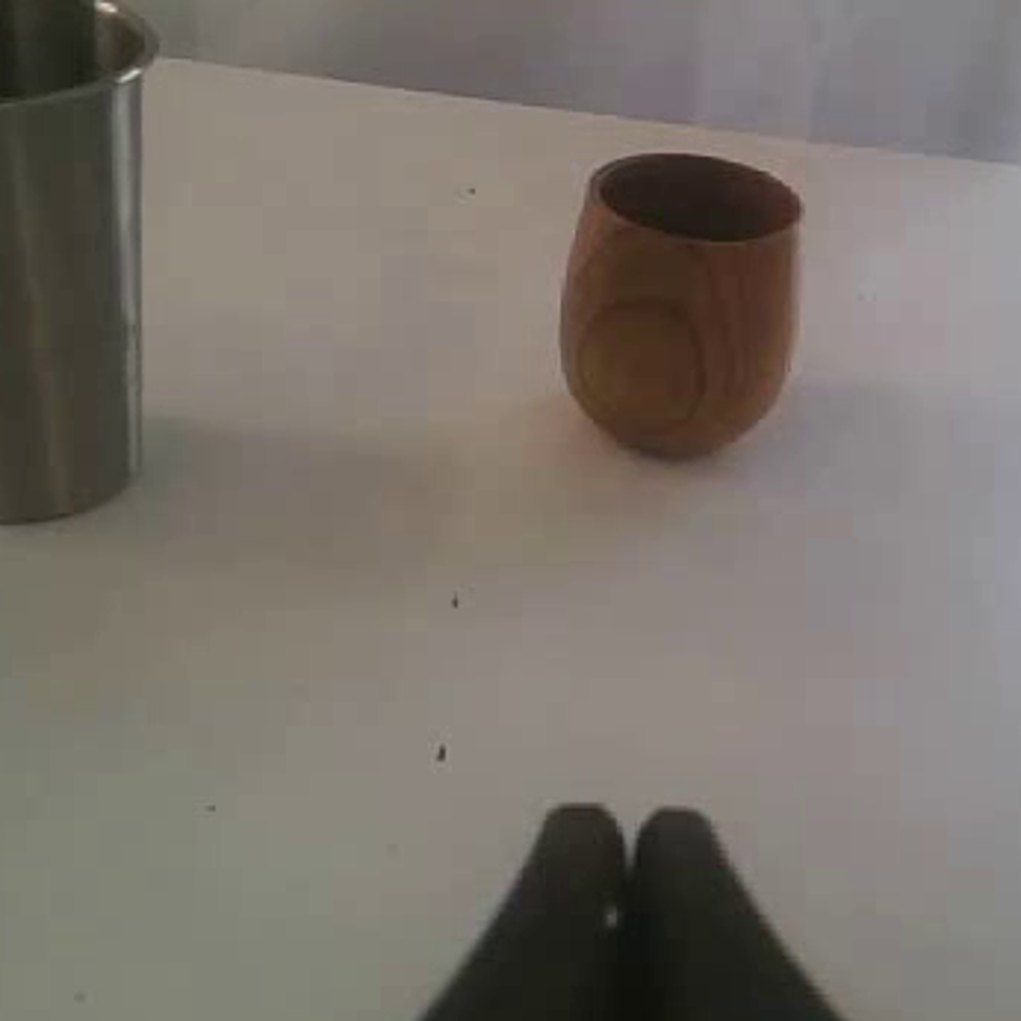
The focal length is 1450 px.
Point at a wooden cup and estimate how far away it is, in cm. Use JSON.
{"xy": [686, 255], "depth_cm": 40.8}
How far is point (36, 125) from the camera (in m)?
0.322
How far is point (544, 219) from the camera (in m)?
0.617
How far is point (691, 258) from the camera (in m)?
0.407
